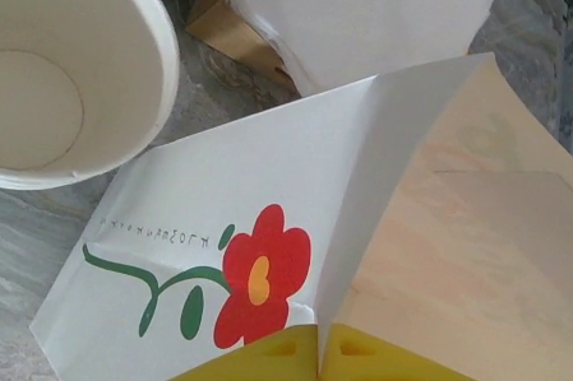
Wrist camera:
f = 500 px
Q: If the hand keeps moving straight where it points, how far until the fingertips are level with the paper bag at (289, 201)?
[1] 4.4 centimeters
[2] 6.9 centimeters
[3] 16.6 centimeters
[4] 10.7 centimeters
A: 1
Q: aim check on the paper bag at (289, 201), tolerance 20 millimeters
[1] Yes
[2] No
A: 1
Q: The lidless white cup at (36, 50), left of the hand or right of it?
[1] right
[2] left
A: 2
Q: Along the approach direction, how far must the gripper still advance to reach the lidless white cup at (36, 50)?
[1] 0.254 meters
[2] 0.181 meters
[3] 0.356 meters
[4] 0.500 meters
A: 2
